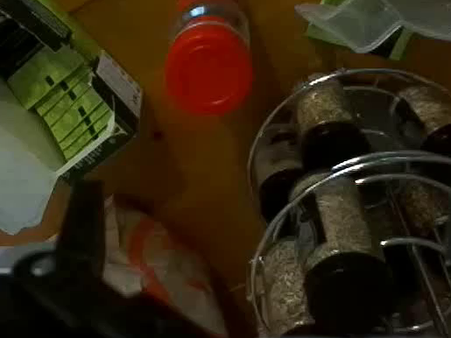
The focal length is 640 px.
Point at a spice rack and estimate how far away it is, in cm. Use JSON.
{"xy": [397, 167], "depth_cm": 41.2}
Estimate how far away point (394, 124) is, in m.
0.480
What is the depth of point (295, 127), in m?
0.469
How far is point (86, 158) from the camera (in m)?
0.467
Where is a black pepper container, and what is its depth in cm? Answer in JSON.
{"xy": [350, 292], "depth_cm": 31.9}
